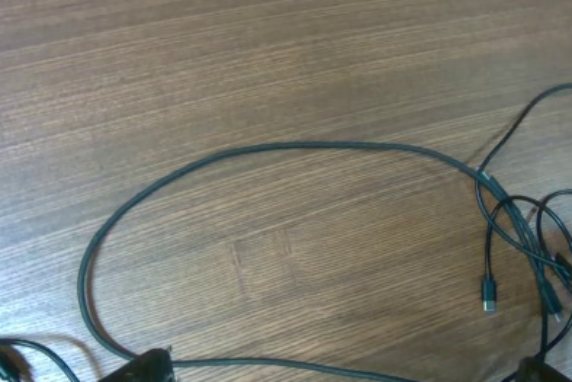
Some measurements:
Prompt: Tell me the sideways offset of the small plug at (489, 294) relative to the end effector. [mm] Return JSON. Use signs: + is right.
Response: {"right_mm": 105}

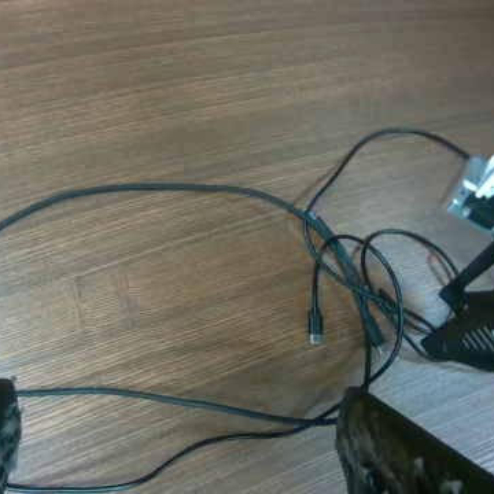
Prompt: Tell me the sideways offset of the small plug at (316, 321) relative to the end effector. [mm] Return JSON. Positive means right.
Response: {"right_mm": 105}

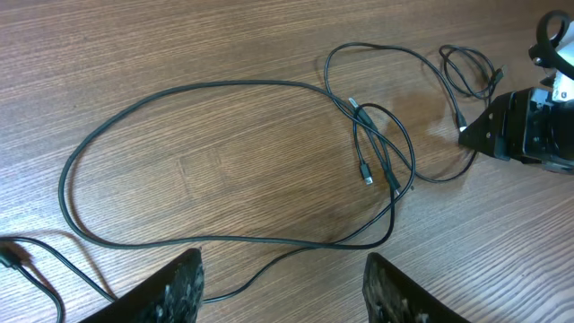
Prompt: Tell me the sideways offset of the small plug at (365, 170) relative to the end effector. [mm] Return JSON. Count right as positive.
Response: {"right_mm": 89}

